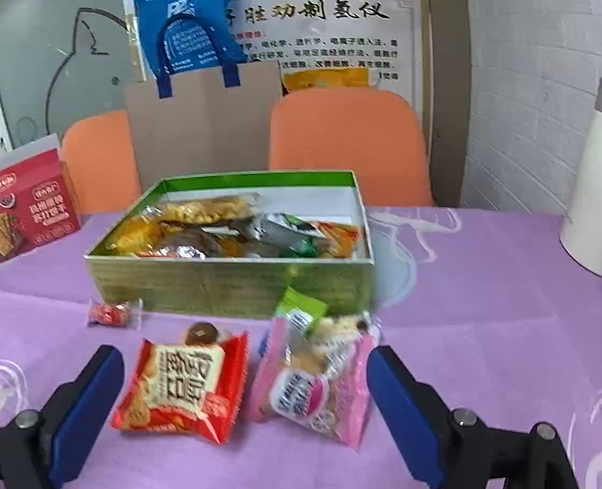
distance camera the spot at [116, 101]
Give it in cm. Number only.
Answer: 101.8
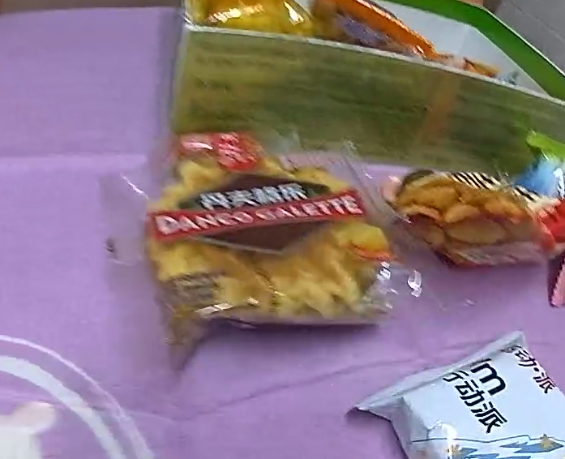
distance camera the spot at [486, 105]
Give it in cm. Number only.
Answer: 26.2
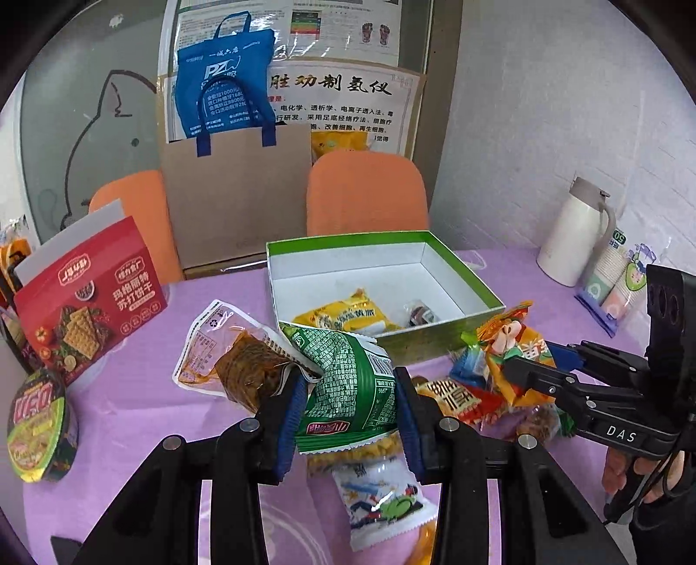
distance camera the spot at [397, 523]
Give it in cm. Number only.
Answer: 16.0
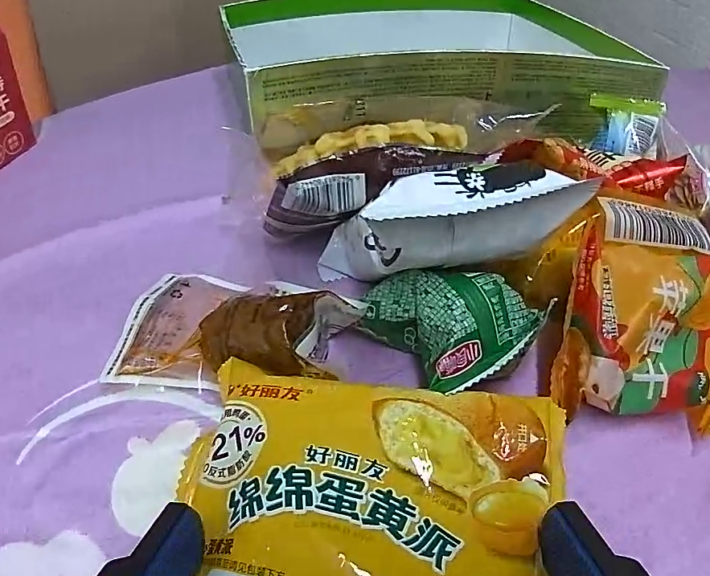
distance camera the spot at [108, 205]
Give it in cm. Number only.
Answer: 26.2
